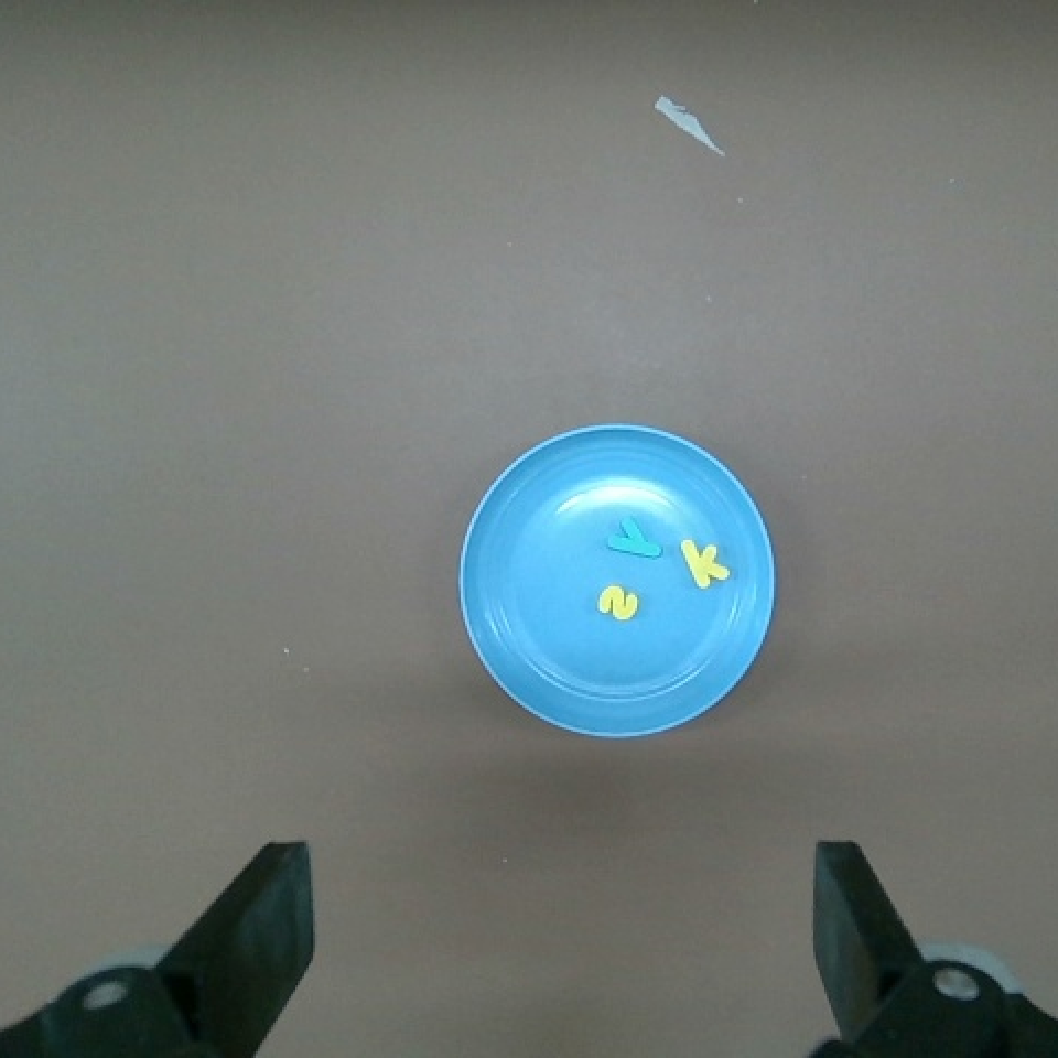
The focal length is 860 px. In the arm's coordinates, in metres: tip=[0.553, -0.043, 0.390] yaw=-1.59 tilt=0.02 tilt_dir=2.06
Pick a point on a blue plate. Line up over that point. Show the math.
Blue plate: at (616, 556)
Where the gripper would land: (612, 577)
Offset right in the image ≈ 0.003 m
Offset up in the image ≈ 0.014 m
Image right, in the arm's axes = (cos(yaw), sin(yaw)) = (cos(-1.59), sin(-1.59)) = (-0.019, -1.000)
Image up, in the arm's axes = (-sin(yaw), cos(yaw)) = (1.000, -0.019)
Move = offset right × image right + offset up × image up = 0.003 × (-0.019, -1.000) + 0.014 × (1.000, -0.019) = (0.014, -0.003) m
New position = tip + move = (0.553, -0.043) + (0.014, -0.003) = (0.567, -0.046) m
Distance to move = √(0.014² + (-0.003)²) = 0.014 m
Already lined up (within 0.02 m)? 0.014 < 0.02, so yes
